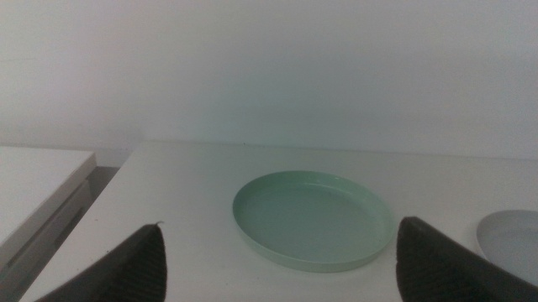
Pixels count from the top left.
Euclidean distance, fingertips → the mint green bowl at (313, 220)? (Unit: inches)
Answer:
13.9 in in a straight line.
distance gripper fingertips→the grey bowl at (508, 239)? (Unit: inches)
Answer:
Around 17.1 in to the grey bowl at (508, 239).
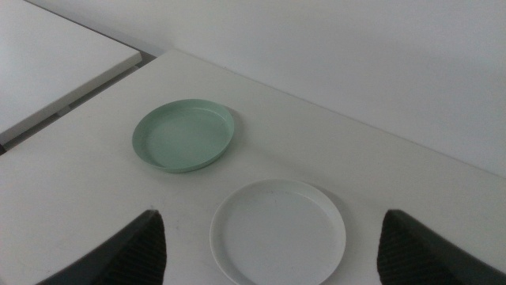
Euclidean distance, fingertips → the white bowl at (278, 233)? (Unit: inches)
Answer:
16.3 in in a straight line.
